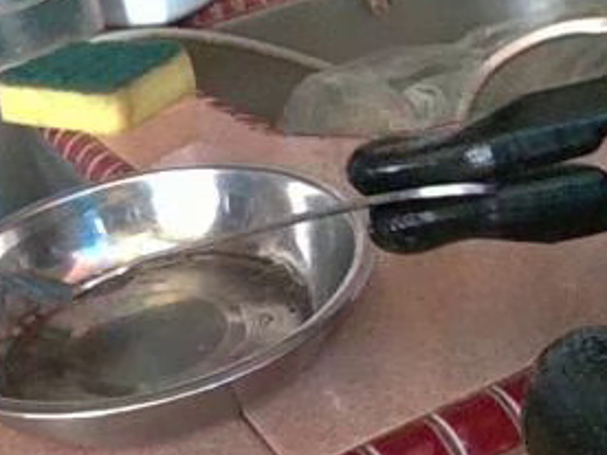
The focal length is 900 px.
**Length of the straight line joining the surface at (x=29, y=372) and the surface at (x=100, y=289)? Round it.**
5 centimeters

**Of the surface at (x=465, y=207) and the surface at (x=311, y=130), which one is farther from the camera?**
The surface at (x=311, y=130)

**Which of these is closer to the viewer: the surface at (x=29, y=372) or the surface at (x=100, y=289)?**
The surface at (x=29, y=372)

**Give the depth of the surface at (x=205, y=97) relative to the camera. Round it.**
51 centimeters

